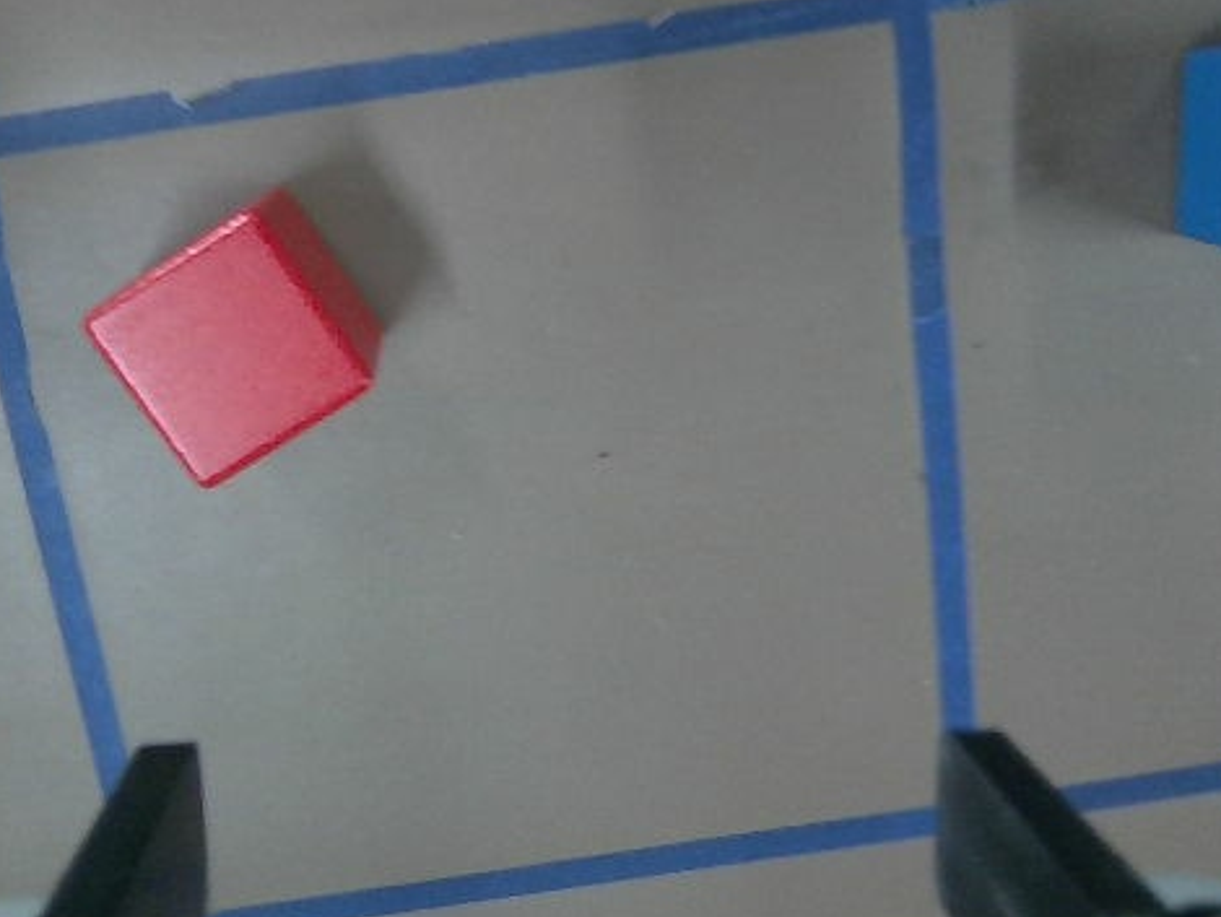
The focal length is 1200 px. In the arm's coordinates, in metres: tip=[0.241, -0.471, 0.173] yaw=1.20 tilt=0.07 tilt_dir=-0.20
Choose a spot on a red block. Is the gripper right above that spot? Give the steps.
Red block: pixel (245, 339)
Going straight down, the gripper lands at: (511, 438)
Error right in the image ~ -0.062 m
Error up in the image ~ 0.037 m
Image right, in the arm's axes = (cos(yaw), sin(yaw)) = (cos(1.20), sin(1.20)) = (0.362, 0.932)
Image up, in the arm's axes = (-sin(yaw), cos(yaw)) = (-0.932, 0.362)
Move = error right * image right + error up * image up = -0.062 * (0.362, 0.932) + 0.037 * (-0.932, 0.362) = (-0.057, -0.044) m
Target = tip + move = (0.241, -0.471) + (-0.057, -0.044) = (0.184, -0.515) m
Distance to move = sqrt((-0.057)**2 + (-0.044)**2) = 0.072 m
Lined up (within 0.02 m)? 0.072 >= 0.02, so no
